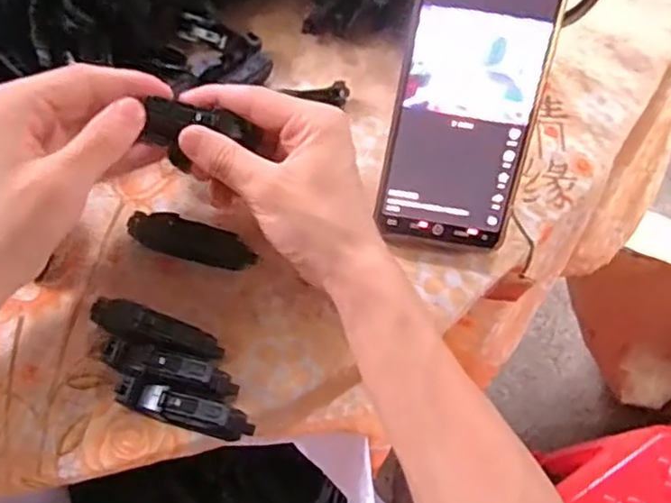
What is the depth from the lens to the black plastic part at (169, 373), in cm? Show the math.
Edge pixels: (100, 351), (238, 388)
Actual size parallel to the image plane ≈ 7.8 cm
Size in the image = √((238 − 100)² + (388 − 351)²) = 143 px
Focal length ≈ 640 px
Depth = focal length × actual size / size in the image = 640 × 7.8 / 143 = 34.9 cm
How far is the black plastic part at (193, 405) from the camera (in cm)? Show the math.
Edge pixels: (117, 388), (254, 430)
Actual size parallel to the image plane ≈ 7.7 cm
Size in the image = √((254 − 117)² + (430 − 388)²) = 143 px
Depth = focal length × actual size / size in the image = 640 × 7.7 / 143 = 34.5 cm
